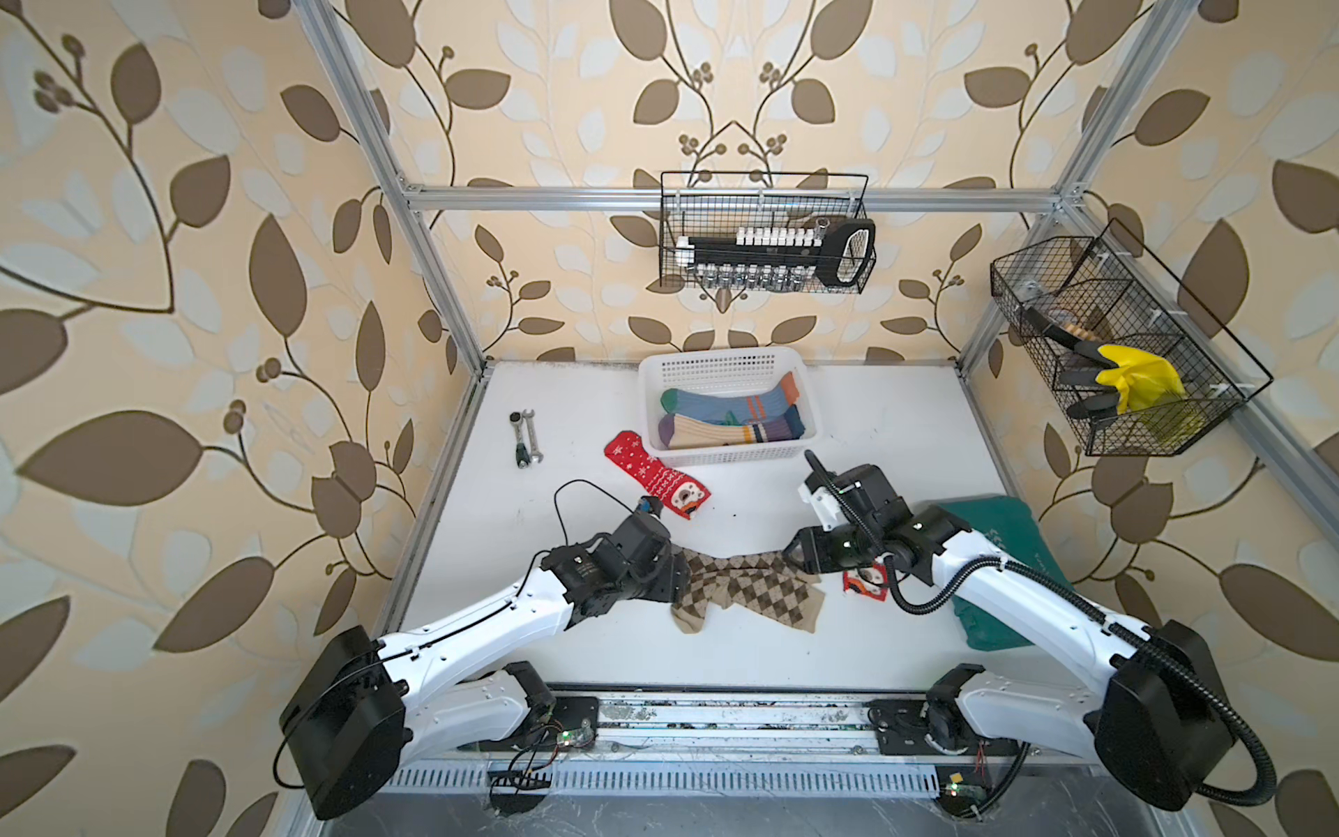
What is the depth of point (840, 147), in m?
0.88
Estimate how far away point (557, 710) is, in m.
0.76
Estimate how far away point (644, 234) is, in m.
0.99
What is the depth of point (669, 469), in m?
1.02
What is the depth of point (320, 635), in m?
0.76
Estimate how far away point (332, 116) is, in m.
0.80
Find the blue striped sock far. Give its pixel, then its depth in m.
(784, 393), 1.100 m
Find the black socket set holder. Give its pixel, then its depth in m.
(843, 250), 0.851 m
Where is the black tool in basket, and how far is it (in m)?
(1102, 402), 0.647 m
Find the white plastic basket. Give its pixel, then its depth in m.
(697, 406), 1.125 m
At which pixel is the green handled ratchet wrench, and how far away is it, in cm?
(524, 458), 104.5 cm
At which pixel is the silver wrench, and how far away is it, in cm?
(528, 416), 113.0 cm
